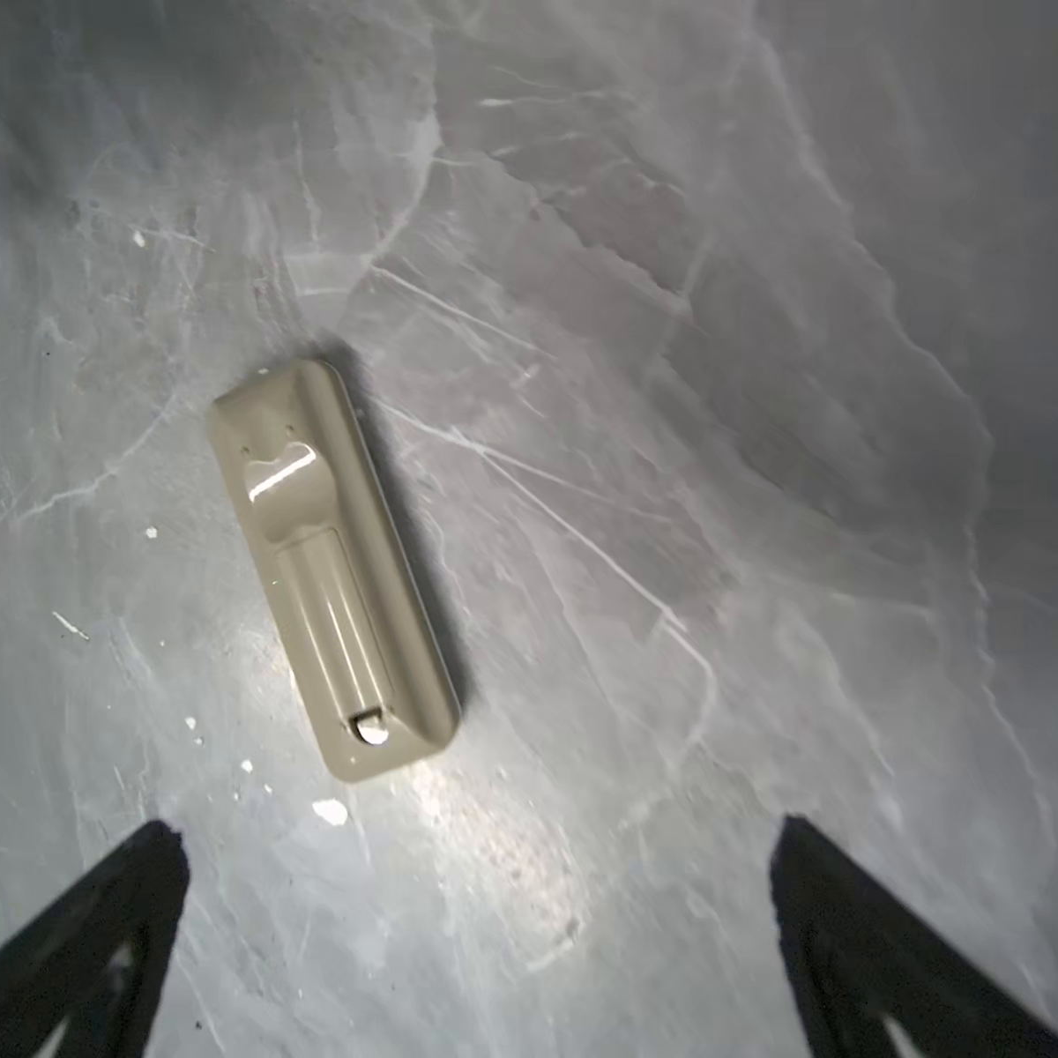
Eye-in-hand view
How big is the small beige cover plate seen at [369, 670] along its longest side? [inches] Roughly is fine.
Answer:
5 inches
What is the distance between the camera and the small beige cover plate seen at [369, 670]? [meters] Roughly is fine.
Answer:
0.19 meters
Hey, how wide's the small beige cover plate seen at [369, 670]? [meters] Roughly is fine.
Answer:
0.05 meters
